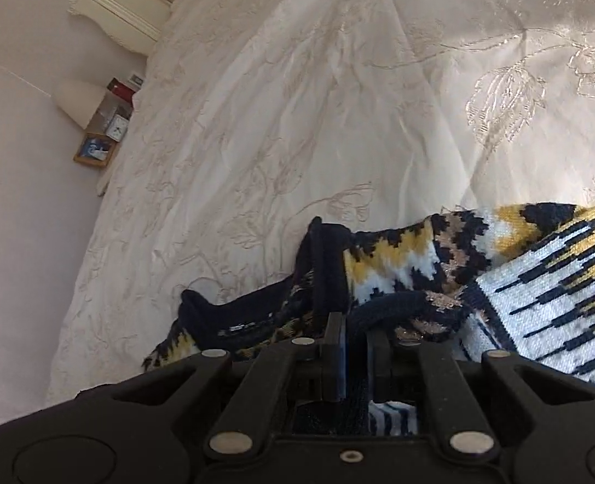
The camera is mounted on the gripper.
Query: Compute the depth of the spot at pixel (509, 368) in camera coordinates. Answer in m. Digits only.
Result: 0.076
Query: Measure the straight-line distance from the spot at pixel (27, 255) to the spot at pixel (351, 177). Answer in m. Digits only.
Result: 1.447
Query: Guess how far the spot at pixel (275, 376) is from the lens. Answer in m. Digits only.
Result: 0.082
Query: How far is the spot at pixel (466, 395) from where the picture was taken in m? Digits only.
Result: 0.069
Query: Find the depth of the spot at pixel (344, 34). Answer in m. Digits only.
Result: 0.352
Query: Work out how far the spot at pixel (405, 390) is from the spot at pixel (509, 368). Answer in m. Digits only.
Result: 0.029
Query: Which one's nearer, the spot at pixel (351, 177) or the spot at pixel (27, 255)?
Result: spot at pixel (351, 177)
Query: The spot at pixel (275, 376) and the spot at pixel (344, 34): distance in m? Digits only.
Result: 0.354
